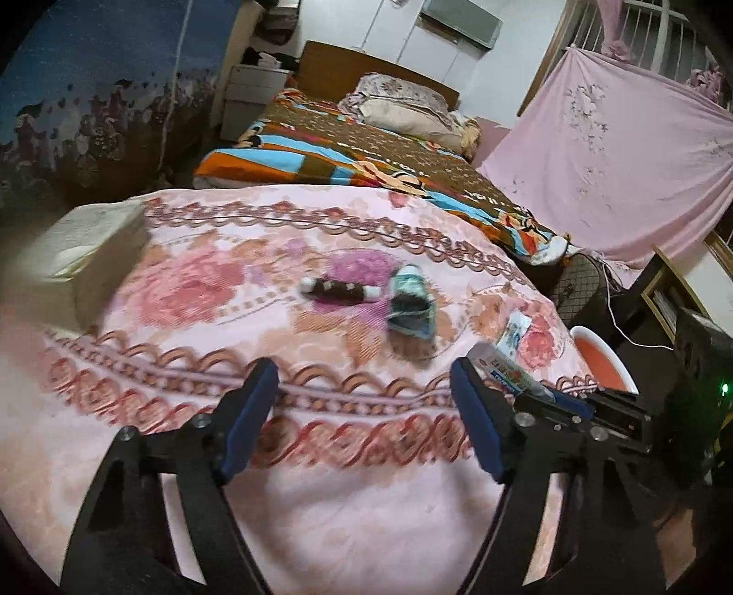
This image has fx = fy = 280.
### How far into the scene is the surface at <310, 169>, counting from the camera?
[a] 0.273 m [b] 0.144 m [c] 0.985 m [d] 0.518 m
d

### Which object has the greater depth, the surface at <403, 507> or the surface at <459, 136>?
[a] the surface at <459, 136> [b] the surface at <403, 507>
a

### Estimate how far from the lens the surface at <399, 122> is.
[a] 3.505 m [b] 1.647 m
b

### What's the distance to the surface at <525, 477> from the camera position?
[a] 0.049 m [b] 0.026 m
a

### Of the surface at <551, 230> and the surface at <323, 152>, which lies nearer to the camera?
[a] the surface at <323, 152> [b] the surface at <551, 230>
a

